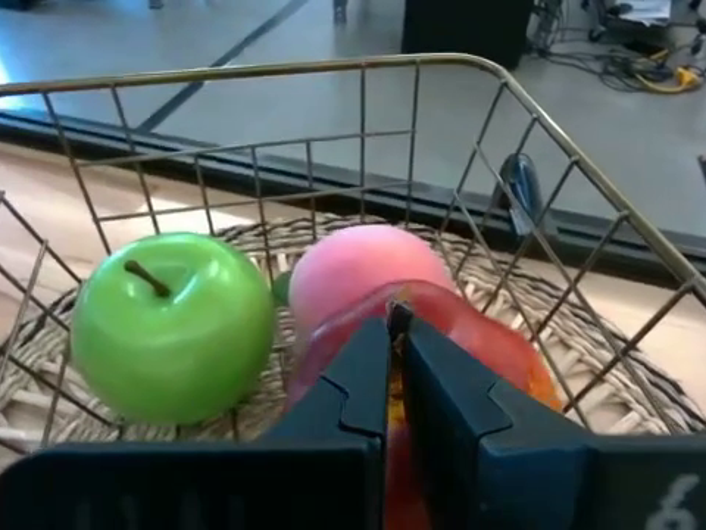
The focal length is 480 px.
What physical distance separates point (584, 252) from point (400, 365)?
0.790 ft

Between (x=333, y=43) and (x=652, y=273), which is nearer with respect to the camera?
(x=652, y=273)

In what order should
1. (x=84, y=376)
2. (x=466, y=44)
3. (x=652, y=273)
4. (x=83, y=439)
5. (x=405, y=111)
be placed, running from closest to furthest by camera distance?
(x=84, y=376) < (x=83, y=439) < (x=652, y=273) < (x=405, y=111) < (x=466, y=44)

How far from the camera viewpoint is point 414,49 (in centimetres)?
234.8

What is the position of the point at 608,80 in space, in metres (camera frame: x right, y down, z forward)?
(1.170, -0.847, 2.185)

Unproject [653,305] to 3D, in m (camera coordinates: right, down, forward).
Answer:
(0.178, 0.024, 0.281)

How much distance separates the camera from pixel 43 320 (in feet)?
0.857

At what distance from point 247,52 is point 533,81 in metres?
1.395

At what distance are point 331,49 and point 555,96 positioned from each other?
1126 mm

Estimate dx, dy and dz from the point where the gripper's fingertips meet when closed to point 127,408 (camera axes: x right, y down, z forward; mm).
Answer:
(-95, 34, 68)

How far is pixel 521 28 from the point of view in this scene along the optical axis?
221.4 centimetres

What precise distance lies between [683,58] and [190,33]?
2506 mm

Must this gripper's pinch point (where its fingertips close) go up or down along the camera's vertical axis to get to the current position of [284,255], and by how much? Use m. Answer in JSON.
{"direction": "up", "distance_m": 0.024}

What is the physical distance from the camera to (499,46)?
227.2 cm

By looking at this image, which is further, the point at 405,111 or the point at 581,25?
the point at 581,25

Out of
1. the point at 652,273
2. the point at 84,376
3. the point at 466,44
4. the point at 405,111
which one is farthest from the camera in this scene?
the point at 466,44

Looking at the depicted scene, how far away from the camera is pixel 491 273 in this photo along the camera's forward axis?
11.62 inches

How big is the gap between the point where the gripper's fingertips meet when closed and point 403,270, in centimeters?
7.9

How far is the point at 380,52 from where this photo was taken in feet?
8.040

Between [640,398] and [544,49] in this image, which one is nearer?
[640,398]

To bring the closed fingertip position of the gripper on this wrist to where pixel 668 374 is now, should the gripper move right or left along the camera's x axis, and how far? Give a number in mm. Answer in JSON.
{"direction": "right", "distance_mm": 152}

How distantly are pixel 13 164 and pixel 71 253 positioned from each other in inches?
5.11

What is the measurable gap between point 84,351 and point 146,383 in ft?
0.098

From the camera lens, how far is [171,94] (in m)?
2.154

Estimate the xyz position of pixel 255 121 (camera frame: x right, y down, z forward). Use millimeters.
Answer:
(-401, -590, 2001)

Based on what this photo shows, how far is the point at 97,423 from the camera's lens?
224 millimetres

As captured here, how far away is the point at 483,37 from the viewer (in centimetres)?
226.1
